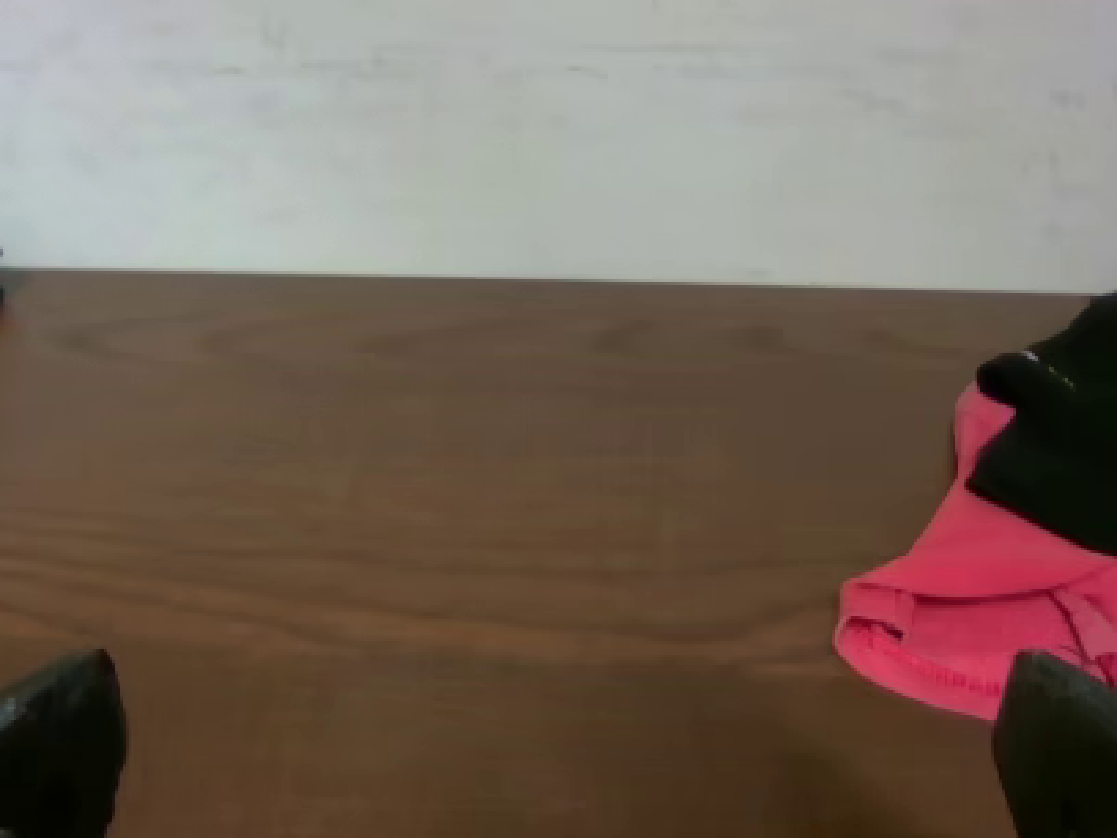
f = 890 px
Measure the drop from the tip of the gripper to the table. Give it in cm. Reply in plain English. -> The tips are 17.4 centimeters up.
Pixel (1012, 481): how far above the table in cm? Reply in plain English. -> It's 2.8 centimeters up.
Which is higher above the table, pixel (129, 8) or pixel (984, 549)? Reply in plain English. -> Pixel (129, 8) is higher.
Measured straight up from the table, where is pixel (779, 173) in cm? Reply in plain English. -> Its height is 8.1 centimeters.
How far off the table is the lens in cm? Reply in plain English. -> The camera is at 25.4 centimeters.
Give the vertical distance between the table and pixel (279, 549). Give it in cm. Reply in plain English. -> Its height is 0.0 centimeters.
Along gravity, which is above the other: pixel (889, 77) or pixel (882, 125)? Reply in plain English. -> Pixel (889, 77) is higher.
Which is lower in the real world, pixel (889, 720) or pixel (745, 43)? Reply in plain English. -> It's pixel (889, 720).
